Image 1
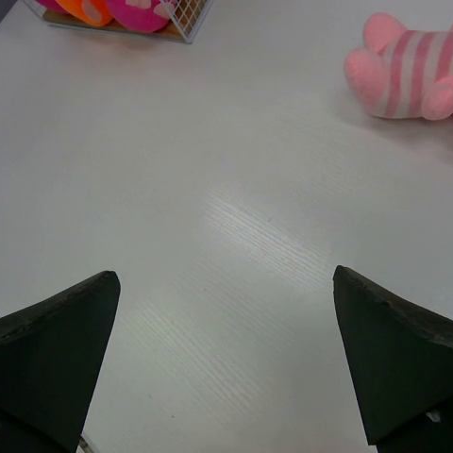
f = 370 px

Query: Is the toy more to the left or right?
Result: left
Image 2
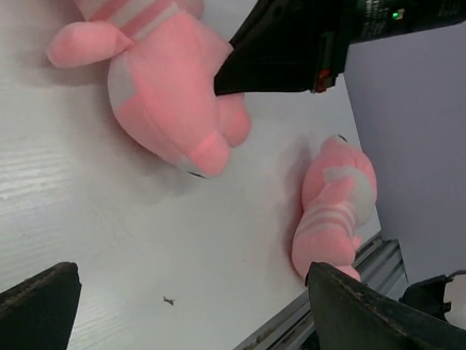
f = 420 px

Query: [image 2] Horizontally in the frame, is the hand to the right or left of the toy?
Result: right
